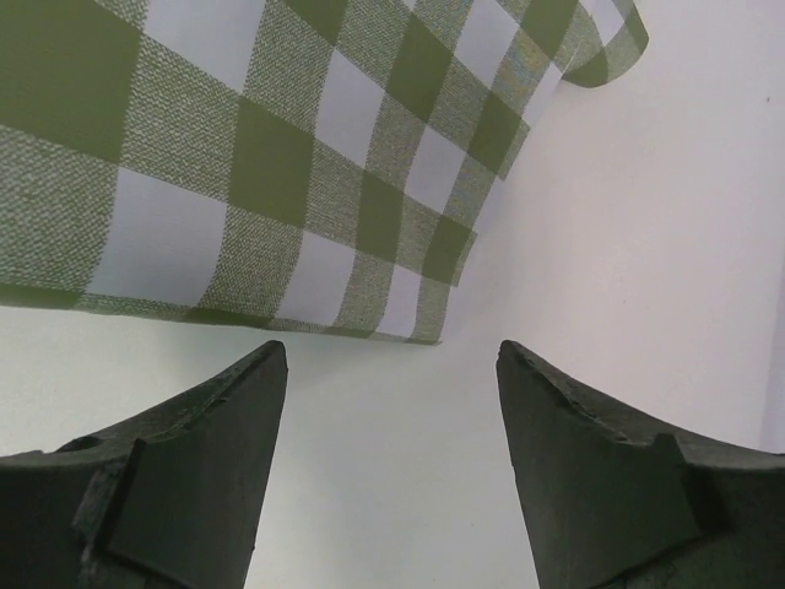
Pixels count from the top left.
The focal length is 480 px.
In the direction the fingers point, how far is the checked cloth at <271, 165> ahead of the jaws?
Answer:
approx. 1.7 cm
